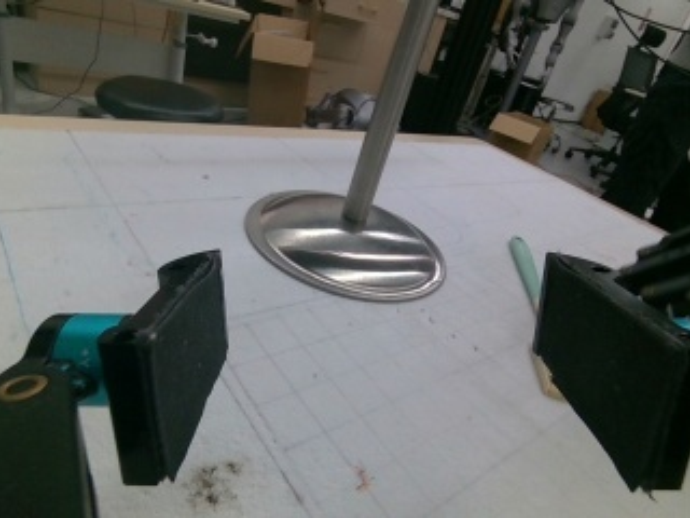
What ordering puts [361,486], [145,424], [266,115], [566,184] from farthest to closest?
[266,115] → [566,184] → [361,486] → [145,424]

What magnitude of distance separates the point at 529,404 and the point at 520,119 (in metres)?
2.96

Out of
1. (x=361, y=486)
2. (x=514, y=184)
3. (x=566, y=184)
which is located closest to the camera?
(x=361, y=486)

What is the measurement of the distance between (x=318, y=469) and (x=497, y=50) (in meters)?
3.95

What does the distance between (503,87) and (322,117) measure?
5.517ft

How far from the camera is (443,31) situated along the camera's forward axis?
3.25 meters

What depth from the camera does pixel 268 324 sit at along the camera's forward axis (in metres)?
0.24

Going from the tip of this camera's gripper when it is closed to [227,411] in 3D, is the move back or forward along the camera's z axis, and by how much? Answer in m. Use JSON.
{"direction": "forward", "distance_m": 0.077}

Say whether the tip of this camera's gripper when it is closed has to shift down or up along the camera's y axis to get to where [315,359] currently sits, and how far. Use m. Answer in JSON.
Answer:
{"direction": "down", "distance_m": 0.042}

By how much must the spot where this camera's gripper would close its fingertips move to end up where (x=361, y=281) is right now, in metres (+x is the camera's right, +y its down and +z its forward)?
(0.002, 0.007, 0.179)

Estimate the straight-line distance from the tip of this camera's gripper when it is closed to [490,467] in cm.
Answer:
13.3

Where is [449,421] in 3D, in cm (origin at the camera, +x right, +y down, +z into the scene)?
(4.8, 7.6, 21.8)

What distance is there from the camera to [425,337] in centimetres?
26.9

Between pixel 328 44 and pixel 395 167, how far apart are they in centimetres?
257.6

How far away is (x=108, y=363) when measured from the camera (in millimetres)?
64

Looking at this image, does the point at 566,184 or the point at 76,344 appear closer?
the point at 76,344

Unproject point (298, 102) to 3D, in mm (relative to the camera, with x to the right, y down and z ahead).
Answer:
(-230, -771, 2303)

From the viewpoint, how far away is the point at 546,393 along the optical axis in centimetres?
25.3

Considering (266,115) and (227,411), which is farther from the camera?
(266,115)

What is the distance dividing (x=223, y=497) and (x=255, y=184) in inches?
10.65

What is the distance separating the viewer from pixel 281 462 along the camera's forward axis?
0.580 feet

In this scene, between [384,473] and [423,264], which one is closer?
[384,473]

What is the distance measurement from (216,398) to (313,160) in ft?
1.04

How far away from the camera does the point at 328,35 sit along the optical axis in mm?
2768

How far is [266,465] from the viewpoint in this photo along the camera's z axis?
17.5 centimetres

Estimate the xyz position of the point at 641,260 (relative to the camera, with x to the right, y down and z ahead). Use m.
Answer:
(0.196, 0.001, 0.311)

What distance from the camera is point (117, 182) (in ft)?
1.07
